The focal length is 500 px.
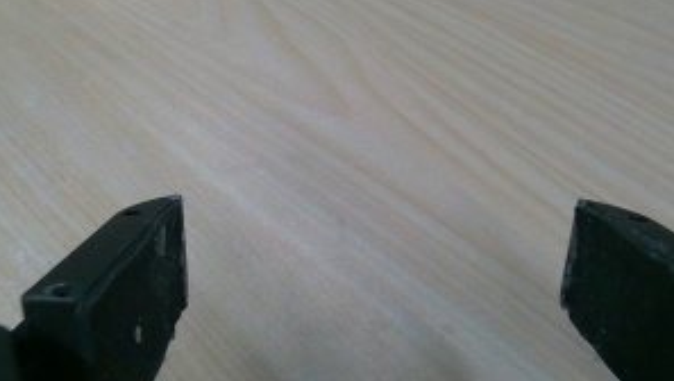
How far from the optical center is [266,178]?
14.8cm

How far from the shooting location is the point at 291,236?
13.9 centimetres

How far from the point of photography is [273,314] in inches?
5.00

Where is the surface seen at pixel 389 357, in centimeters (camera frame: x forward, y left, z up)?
(12.4, -1.3, -4.2)

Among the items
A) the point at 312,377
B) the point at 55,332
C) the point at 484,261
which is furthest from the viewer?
the point at 484,261

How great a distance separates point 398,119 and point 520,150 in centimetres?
4.2

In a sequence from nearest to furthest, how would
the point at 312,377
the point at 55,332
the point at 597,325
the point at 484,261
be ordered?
the point at 55,332
the point at 597,325
the point at 312,377
the point at 484,261

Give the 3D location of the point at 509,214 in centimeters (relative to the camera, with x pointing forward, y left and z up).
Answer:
(15.0, -5.2, -0.7)

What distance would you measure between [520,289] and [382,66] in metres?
0.089

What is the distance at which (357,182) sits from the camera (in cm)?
15.1

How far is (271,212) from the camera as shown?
0.467ft

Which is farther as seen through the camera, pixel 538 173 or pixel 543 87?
pixel 543 87

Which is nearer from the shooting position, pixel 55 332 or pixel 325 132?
pixel 55 332

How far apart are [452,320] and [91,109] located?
0.414 ft

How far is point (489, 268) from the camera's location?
14.0 centimetres

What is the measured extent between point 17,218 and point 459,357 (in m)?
0.124

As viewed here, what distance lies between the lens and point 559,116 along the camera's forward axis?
173 mm

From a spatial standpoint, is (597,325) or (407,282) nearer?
(597,325)

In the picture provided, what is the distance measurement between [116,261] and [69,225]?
0.078 metres

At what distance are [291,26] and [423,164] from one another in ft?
0.245

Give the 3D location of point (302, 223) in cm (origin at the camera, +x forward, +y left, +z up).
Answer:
(14.2, 1.0, -0.9)

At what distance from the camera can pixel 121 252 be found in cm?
7.1

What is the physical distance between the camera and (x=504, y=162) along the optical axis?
0.160 meters
